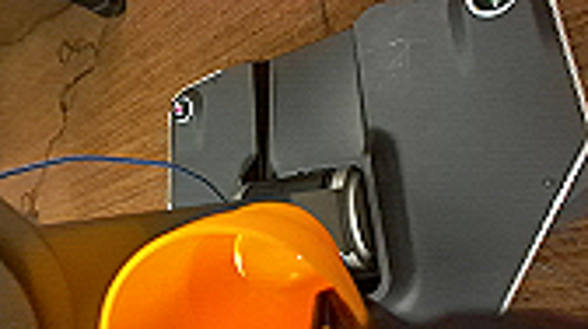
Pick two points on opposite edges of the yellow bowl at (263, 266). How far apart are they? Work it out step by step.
True size: about 7.8 cm
Edges: (124, 266), (344, 266)
Apparent size = 344 - 124 = 220 px
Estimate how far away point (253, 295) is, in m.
0.16
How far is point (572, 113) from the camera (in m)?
0.33
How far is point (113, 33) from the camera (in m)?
0.97
